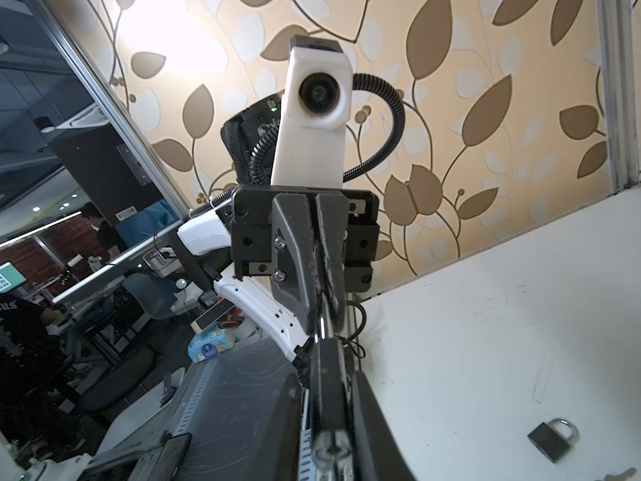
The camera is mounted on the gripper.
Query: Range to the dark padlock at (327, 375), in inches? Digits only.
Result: 4
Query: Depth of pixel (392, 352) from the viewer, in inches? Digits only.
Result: 22
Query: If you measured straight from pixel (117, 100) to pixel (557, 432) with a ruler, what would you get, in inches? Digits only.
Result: 39
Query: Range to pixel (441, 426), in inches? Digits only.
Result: 16
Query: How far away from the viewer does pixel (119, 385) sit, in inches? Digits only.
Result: 53
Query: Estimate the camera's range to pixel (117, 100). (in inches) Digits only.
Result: 25
